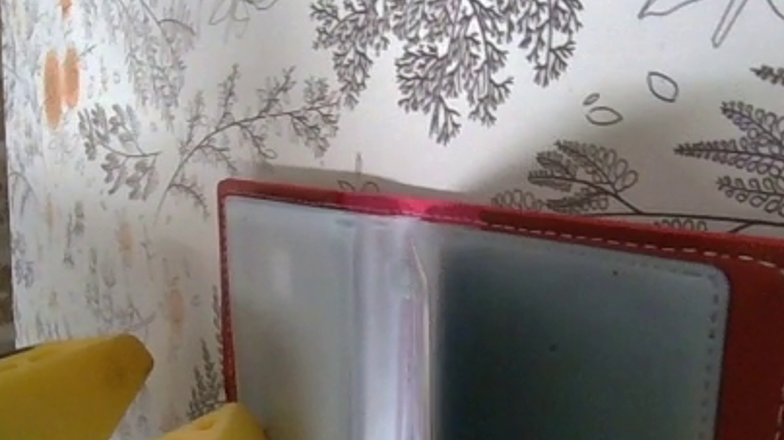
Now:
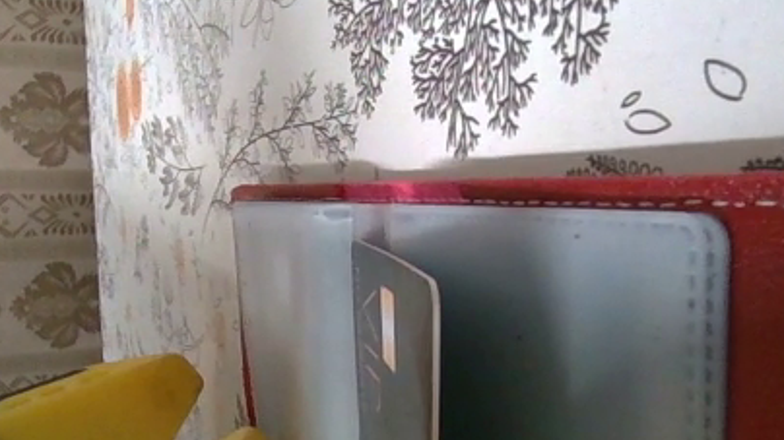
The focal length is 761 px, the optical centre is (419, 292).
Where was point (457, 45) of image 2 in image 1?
[440, 51]
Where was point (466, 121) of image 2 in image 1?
[448, 113]
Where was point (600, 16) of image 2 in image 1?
[567, 36]
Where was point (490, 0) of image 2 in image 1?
[472, 18]
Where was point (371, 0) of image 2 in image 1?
[356, 10]
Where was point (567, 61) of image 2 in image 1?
[539, 68]
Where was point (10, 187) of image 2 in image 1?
out of view
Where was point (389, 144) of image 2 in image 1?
[372, 132]
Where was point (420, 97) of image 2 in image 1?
[404, 93]
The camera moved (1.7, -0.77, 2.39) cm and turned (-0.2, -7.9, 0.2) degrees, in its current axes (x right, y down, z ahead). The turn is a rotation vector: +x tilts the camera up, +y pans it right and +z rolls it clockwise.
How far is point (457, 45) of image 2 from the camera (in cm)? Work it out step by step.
In image 1: (440, 51)
Lens distortion: small
Without the rotation = (440, 51) rotated by (0.2, 7.9, -0.2) degrees = (545, 45)
Disparity in x = 545 - 457 = 88 px
Pixels from centre = 545 - 419 = 126 px
Depth = (focal length × move right - pixels from centre × move ahead) / disparity = (761 × 1.7 - 126 × 2.39) / 88 = (1293.7 - 301.14) / 88 = 992.56 / 88 = 11.3 cm
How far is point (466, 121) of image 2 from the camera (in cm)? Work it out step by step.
In image 1: (448, 113)
Lens distortion: small
Without the rotation = (448, 113) rotated by (0.2, 7.9, -0.2) degrees = (554, 107)
Disparity in x = 554 - 466 = 88 px
Pixels from centre = 554 - 419 = 135 px
Depth = (focal length × move right - pixels from centre × move ahead) / disparity = (761 × 1.7 - 135 × 2.39) / 88 = (1293.7 - 322.65) / 88 = 971.05 / 88 = 11.0 cm
